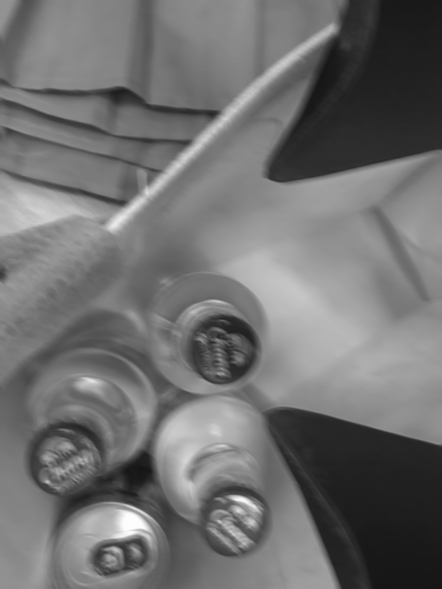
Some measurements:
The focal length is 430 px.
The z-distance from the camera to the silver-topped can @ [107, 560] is 194 mm.
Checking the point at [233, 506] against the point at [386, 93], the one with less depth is the point at [386, 93].
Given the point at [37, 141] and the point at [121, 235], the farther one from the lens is the point at [37, 141].
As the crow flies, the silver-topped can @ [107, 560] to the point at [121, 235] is 177 mm.
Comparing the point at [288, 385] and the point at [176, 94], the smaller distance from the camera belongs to the point at [176, 94].
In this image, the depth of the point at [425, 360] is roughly 269 mm.
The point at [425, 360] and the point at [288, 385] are 109 mm apart.
